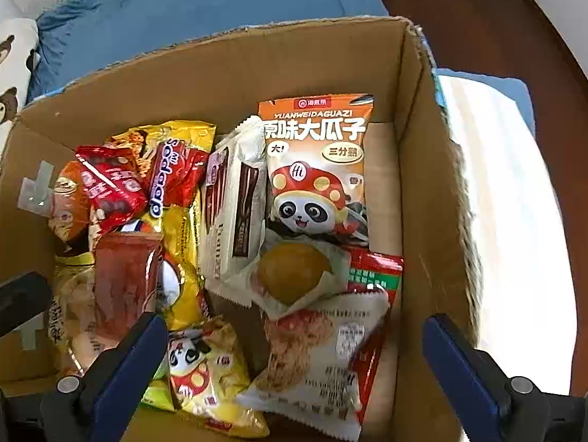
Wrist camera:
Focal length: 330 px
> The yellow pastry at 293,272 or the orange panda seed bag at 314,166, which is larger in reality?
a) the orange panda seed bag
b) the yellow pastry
a
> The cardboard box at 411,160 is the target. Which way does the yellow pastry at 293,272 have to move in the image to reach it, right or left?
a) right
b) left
a
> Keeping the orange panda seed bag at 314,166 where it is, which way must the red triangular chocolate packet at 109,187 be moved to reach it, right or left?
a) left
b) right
b
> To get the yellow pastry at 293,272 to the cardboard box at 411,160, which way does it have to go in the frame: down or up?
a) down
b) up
b
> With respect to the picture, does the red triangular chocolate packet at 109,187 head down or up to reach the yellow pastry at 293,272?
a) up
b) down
b
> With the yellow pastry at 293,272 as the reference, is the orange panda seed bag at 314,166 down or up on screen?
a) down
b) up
b
